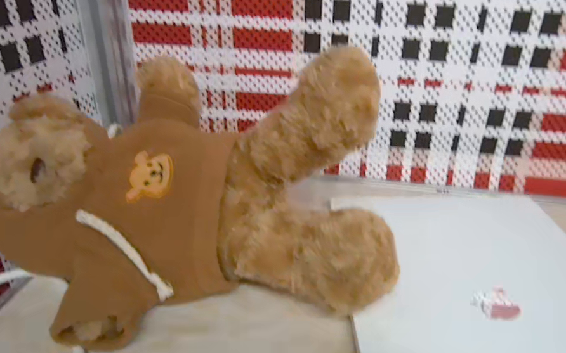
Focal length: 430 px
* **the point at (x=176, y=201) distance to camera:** 0.295 m.
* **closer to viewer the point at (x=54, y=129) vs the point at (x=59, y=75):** The point at (x=54, y=129).
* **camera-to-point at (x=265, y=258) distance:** 0.286 m.
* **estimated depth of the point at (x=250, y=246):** 0.293 m.
